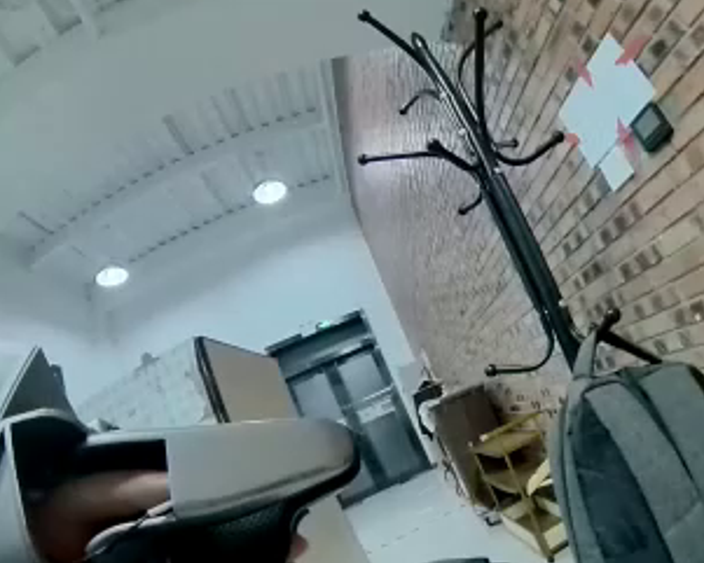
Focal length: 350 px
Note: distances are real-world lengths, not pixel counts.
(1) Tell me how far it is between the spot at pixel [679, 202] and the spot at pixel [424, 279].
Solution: Approximately 260.9 centimetres.
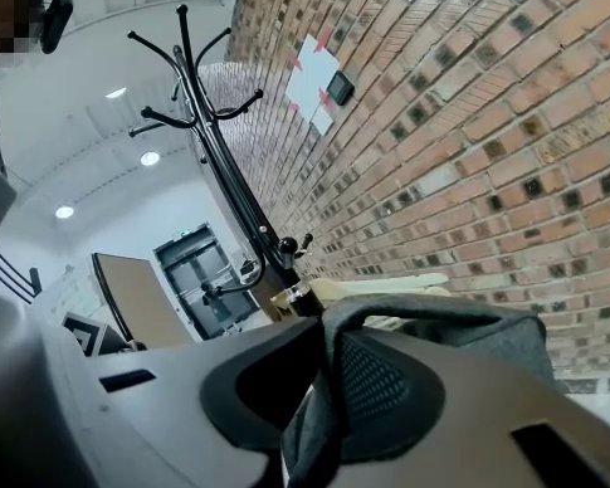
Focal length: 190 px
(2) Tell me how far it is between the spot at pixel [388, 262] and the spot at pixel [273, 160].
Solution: Approximately 90.5 centimetres.
